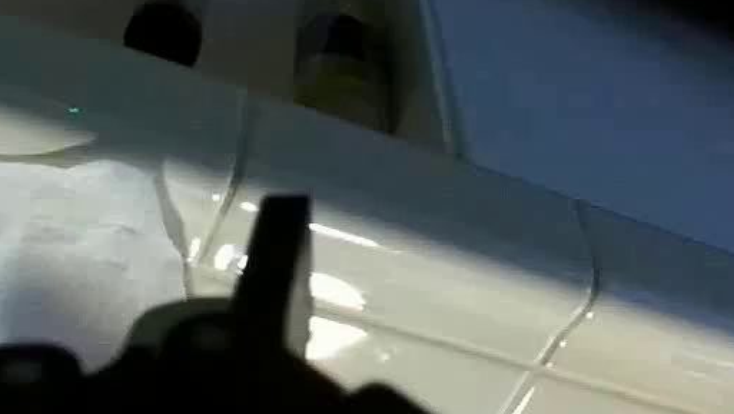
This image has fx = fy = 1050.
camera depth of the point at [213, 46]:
0.62 metres
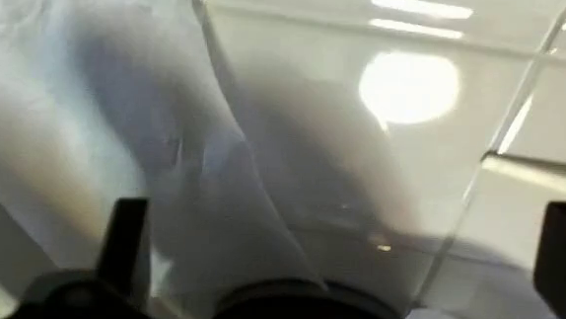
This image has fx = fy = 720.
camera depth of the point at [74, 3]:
0.33 metres
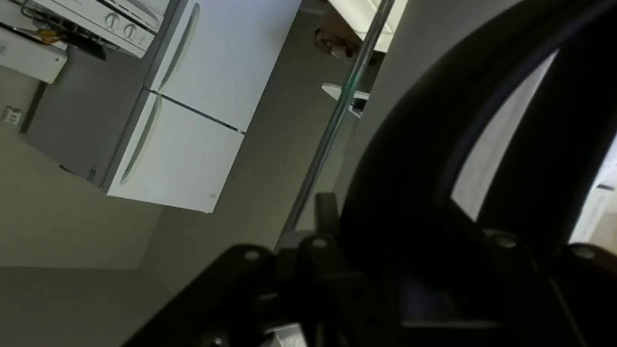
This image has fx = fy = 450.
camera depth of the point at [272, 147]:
2.59 metres
